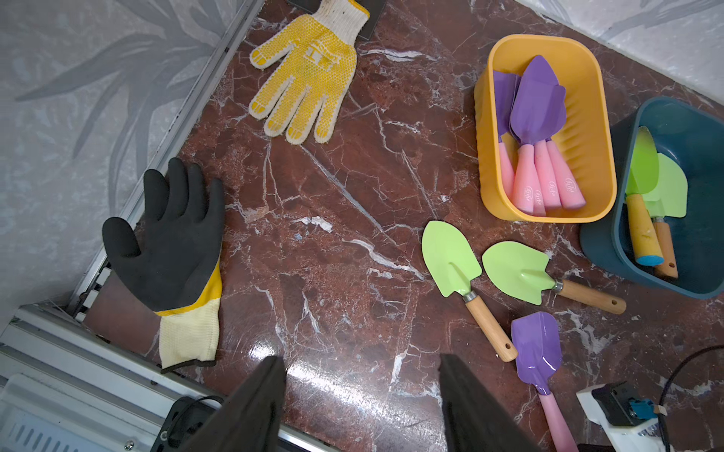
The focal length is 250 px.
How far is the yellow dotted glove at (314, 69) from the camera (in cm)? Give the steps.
Physical span ~ 15.2 cm
Edges: (251, 52), (351, 79)
Span in the image = sqrt((351 - 251)**2 + (79 - 52)**2) = 104 px
Depth = focal length * physical span / span in the image = 250 * 15.2 / 104 = 36.5 cm
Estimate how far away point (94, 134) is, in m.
0.312
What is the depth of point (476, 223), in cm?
37.7
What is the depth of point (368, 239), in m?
0.361
